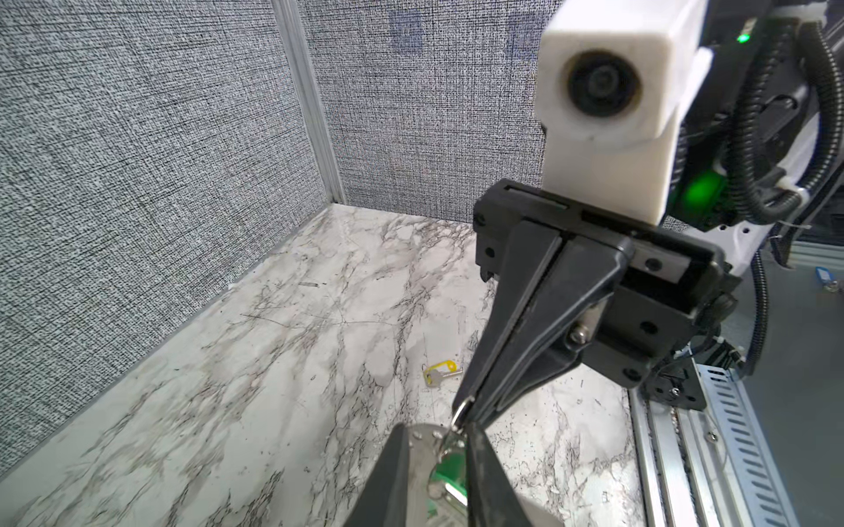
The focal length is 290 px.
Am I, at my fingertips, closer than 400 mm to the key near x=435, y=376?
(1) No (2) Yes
2

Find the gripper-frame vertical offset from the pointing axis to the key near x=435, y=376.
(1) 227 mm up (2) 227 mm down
2

